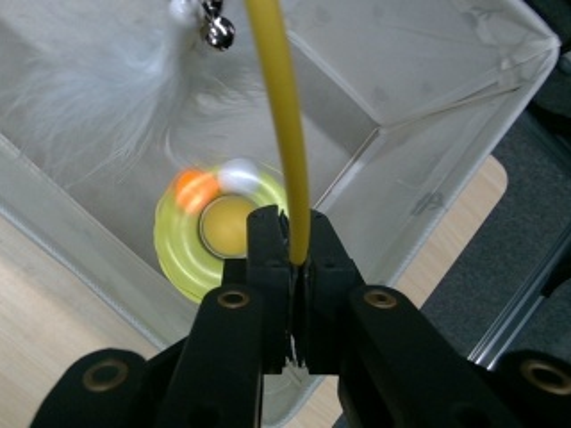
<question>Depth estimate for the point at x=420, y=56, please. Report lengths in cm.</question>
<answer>32 cm</answer>
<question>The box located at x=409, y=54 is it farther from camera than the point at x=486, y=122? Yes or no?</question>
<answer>yes</answer>
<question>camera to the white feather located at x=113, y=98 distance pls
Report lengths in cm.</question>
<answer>36 cm</answer>
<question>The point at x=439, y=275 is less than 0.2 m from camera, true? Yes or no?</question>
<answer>no</answer>
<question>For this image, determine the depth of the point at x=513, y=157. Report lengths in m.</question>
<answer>1.25 m</answer>
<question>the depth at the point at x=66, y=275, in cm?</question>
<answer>35 cm</answer>
